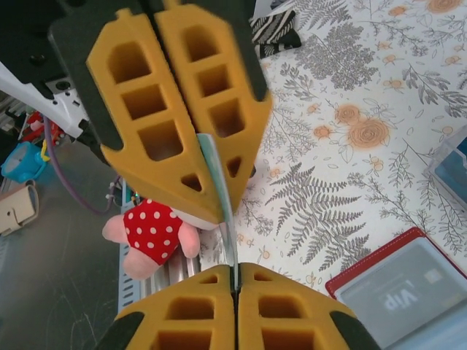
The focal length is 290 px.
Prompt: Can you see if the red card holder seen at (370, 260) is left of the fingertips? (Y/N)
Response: N

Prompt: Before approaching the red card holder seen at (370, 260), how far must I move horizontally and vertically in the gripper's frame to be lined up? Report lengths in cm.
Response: right by 12.9 cm, down by 12.2 cm

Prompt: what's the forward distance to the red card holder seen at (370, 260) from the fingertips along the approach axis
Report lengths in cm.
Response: 13.9 cm

